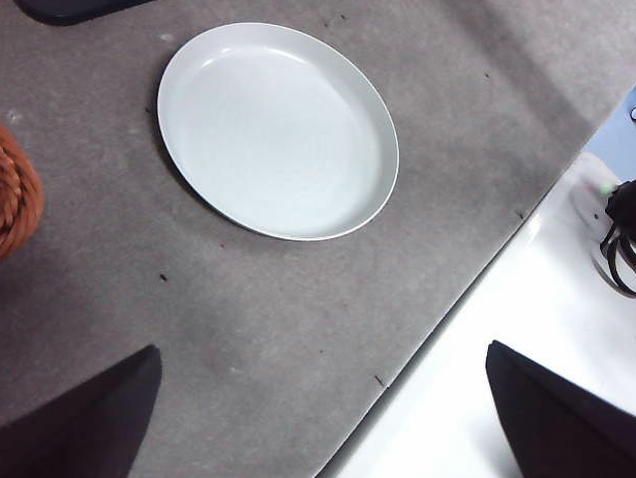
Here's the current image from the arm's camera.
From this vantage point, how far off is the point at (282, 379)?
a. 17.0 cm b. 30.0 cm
b.
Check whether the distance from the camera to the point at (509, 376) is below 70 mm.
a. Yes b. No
b.
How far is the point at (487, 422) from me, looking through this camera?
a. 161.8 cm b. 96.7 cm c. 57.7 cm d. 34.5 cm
d.
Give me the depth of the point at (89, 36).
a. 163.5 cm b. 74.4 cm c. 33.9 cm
c.
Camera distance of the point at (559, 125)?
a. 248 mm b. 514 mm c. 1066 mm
b.
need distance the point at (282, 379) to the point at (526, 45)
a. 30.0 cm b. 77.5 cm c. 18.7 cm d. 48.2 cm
d.
